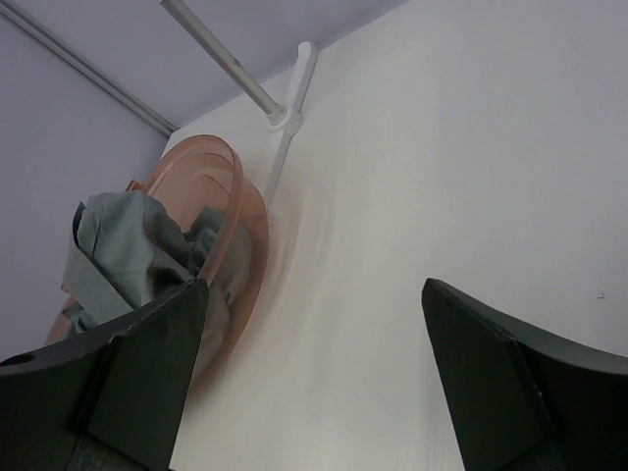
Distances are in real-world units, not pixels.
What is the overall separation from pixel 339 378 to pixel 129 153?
84.0 cm

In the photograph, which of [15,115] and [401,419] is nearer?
[401,419]

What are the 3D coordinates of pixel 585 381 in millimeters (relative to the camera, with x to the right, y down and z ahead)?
(43, 23, 61)

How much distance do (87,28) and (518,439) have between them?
3.306 feet

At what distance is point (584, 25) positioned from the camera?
1.312ft

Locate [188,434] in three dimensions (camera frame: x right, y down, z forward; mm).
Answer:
(-155, 233, 457)

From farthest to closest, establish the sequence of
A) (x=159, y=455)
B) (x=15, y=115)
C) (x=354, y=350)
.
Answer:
1. (x=15, y=115)
2. (x=354, y=350)
3. (x=159, y=455)

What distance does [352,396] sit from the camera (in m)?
0.35

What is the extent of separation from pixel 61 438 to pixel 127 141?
3.373 ft

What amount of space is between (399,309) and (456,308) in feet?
0.86

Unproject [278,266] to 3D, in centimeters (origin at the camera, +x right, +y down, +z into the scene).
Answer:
(-5.2, 3.5, 50.4)

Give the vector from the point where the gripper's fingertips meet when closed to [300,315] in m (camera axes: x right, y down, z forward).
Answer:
(-0.018, 0.067, 0.291)

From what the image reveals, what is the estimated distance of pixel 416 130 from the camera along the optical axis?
18.56 inches

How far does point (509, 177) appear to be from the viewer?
36.6 cm

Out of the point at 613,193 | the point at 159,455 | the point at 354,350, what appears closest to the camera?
the point at 159,455

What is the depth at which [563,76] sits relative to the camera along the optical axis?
0.39 m

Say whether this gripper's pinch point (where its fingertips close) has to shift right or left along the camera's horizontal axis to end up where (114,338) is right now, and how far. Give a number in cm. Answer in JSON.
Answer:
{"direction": "left", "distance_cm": 4.7}

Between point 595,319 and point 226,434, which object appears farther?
point 226,434

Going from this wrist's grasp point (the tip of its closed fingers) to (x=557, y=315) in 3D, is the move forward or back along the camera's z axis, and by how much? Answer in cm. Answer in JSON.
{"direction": "forward", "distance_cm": 13.9}

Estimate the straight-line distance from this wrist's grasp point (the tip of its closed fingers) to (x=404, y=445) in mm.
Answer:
229

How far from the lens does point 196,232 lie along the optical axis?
0.61 metres

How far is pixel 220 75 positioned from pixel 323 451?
0.78 m

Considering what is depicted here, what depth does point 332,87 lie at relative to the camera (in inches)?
25.03

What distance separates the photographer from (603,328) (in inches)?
10.56

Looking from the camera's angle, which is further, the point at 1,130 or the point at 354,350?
the point at 1,130

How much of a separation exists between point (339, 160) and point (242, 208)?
0.17 m

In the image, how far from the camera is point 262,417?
0.41 meters
